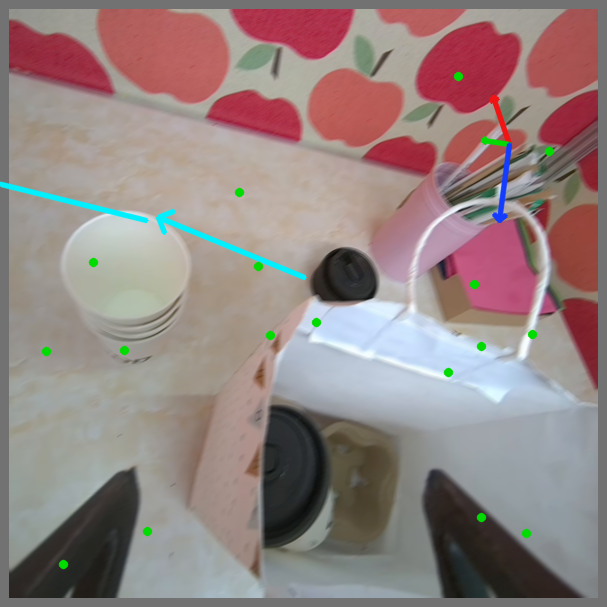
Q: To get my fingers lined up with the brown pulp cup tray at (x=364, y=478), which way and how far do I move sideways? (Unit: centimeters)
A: 9.6 cm right
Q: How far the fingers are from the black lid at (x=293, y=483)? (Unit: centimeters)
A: 13.1 cm
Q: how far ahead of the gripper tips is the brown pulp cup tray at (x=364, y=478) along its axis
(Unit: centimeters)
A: 18.8 cm
